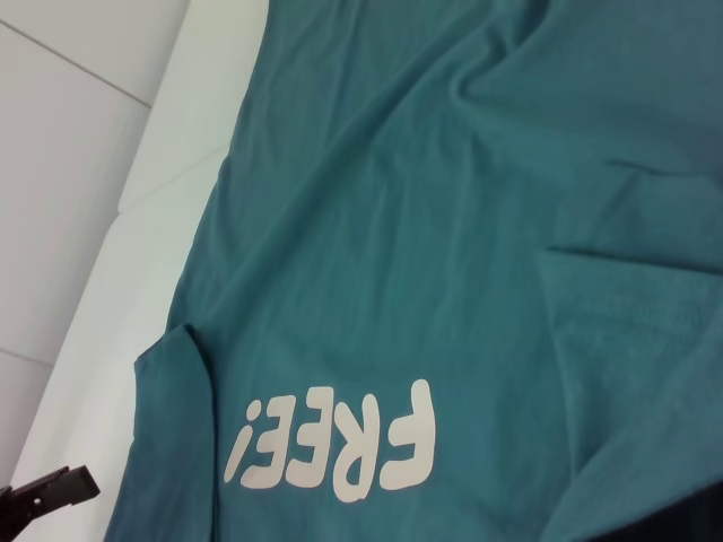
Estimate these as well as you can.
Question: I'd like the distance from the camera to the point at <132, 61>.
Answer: 104.0 cm

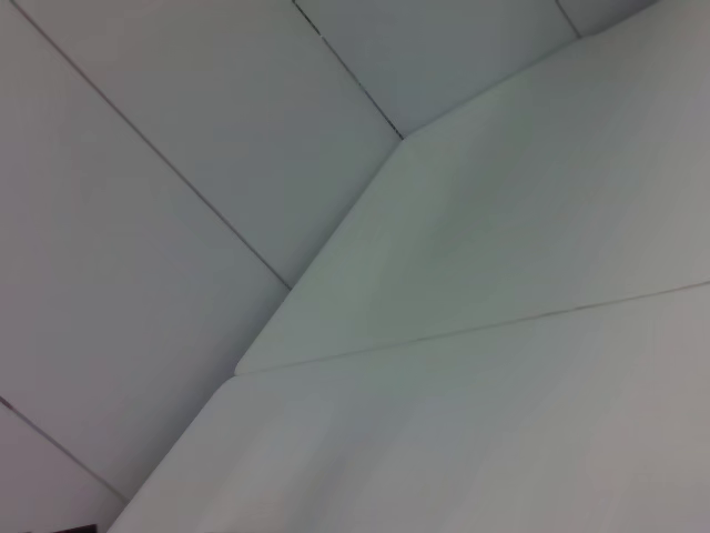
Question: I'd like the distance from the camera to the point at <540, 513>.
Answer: 38.0 cm

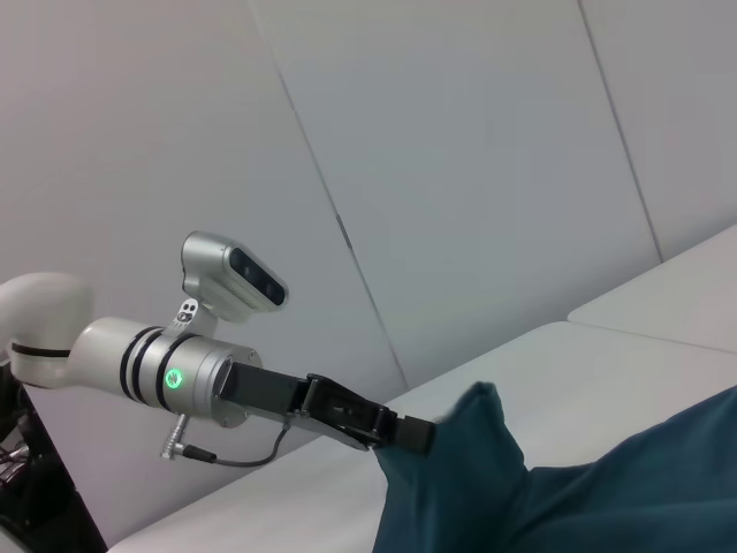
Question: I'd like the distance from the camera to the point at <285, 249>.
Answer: 89.1 cm

